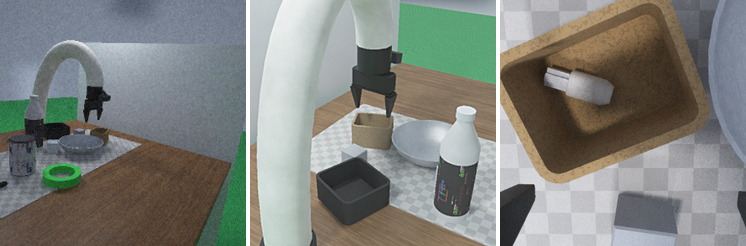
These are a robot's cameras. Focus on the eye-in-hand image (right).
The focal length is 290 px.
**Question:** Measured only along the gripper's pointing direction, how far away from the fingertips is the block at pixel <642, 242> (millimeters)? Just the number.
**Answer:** 58

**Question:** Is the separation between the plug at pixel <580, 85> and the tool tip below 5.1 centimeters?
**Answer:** no

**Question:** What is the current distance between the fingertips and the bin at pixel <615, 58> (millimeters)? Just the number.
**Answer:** 106

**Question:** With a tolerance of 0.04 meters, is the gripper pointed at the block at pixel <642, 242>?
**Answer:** no

